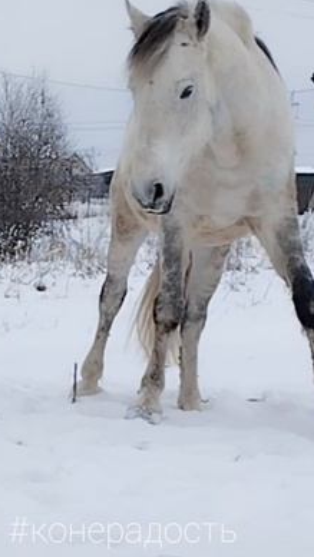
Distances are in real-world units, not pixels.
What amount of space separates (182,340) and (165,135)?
5.45 feet

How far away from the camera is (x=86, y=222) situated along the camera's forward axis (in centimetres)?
2416

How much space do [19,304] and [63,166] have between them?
11.6 metres

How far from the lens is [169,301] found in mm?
5324

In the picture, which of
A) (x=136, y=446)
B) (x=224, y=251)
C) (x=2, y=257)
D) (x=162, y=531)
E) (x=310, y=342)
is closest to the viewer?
(x=162, y=531)

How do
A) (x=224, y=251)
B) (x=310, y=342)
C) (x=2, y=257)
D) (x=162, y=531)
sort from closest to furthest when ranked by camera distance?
(x=162, y=531)
(x=310, y=342)
(x=224, y=251)
(x=2, y=257)

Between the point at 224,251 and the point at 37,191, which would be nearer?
the point at 224,251

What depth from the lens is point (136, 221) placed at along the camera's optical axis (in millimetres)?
6078

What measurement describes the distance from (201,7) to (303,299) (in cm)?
157

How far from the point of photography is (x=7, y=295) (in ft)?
35.8

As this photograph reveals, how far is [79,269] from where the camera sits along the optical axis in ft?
45.7

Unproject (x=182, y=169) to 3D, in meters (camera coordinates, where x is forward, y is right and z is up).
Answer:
(4.69, 0.12, 0.52)

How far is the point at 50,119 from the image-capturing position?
73.5ft

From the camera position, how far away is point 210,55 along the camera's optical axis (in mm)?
4980

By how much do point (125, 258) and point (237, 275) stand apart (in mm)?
7316

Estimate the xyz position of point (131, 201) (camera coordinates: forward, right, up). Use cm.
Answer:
(568, -15, 45)

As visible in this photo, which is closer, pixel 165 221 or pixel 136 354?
pixel 165 221

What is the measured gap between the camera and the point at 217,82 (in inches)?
198

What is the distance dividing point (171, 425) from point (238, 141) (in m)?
1.53

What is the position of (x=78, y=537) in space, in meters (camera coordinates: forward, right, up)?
(2.87, -0.24, -0.78)

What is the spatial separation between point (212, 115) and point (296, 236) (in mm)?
779

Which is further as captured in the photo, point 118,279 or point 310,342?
point 118,279

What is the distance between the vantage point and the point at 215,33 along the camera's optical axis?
511 centimetres
